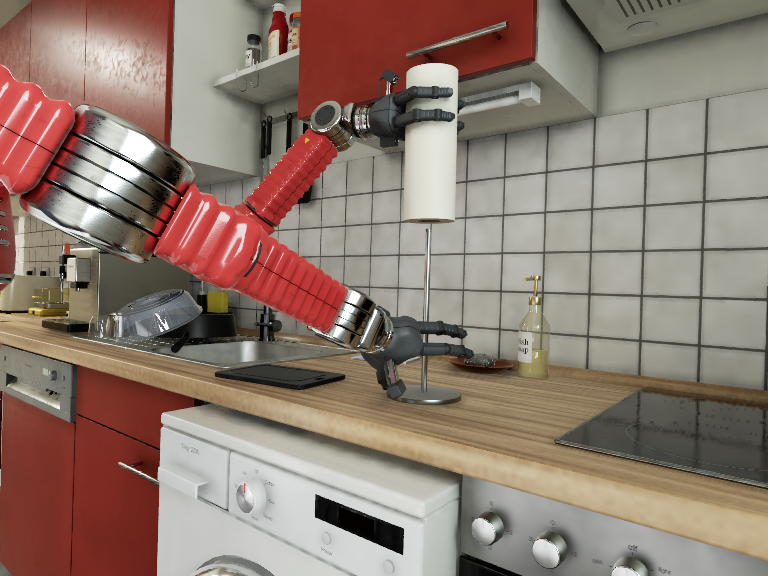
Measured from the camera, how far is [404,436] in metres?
0.677

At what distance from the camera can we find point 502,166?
125.3 cm

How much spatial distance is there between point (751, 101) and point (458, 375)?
760 mm

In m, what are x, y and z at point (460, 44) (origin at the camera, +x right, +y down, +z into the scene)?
(0.138, -0.440, 0.930)

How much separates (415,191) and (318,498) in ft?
1.627

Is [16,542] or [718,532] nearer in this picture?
[718,532]

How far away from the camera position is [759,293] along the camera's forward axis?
935mm

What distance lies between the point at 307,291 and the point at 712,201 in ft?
2.782

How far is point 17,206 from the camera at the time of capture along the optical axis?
2.843m

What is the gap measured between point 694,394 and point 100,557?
1.396 m

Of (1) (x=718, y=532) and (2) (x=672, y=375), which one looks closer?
(1) (x=718, y=532)

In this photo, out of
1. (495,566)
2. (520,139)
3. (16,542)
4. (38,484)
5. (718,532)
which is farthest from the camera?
(16,542)

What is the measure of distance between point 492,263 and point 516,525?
0.753 meters

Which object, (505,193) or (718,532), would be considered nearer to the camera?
(718,532)

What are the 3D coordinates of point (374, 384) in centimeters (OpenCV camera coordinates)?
(-1.8, 18.5, 98.6)

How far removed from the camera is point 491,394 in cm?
92.5

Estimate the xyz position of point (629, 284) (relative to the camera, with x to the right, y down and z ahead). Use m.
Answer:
(0.511, -0.007, 1.071)

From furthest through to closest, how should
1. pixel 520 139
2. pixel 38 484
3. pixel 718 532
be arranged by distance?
1. pixel 38 484
2. pixel 520 139
3. pixel 718 532

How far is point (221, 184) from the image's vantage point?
77.93 inches

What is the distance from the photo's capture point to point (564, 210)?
3.805 feet

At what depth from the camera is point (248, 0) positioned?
1785 millimetres

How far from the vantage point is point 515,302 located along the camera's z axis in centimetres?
122.6

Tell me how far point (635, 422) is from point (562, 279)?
0.475m
